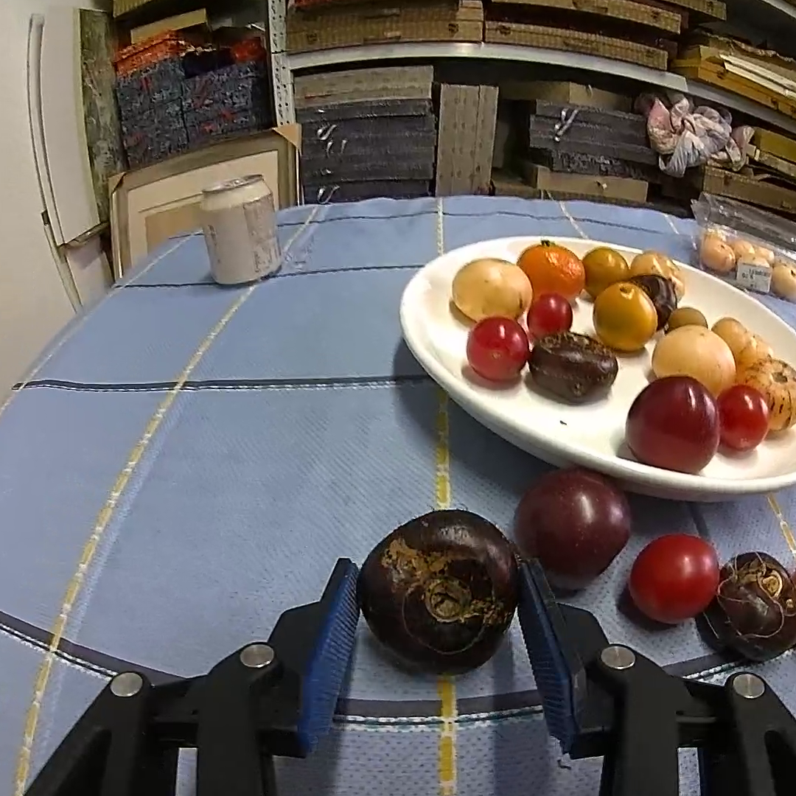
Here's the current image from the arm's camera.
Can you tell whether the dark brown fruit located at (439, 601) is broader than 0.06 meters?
nope

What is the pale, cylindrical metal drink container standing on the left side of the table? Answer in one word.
Can

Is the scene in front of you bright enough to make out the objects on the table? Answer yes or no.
Yes

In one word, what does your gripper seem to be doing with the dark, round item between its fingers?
Grasping

